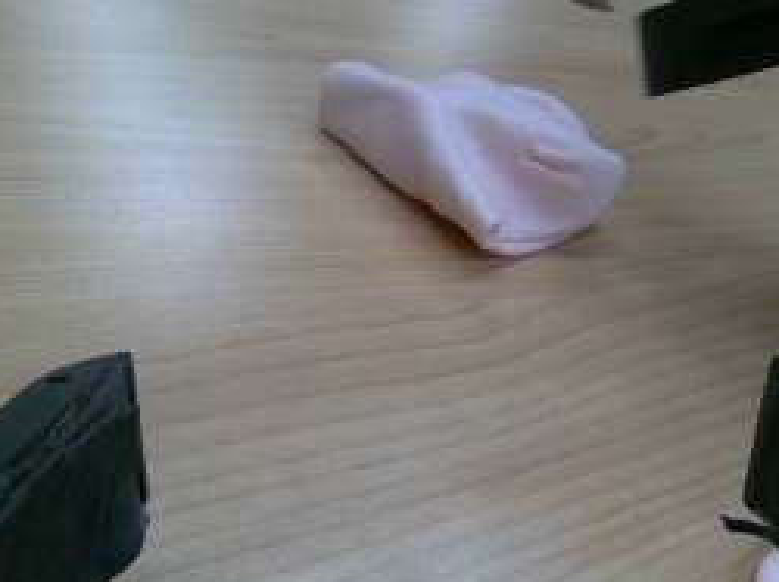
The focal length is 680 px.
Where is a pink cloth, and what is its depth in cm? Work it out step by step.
Location: (490, 150)
Endpoints: (363, 63), (593, 223)
Span in pixels = √((593 - 363)² + (223 - 63)²) = 280 px
Physical span ≈ 8.9 cm
Depth = focal length · physical span / span in pixels = 680 · 8.9 / 280 = 21.6 cm
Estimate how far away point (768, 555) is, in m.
0.153
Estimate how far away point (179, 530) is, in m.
0.121
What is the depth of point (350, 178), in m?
0.213
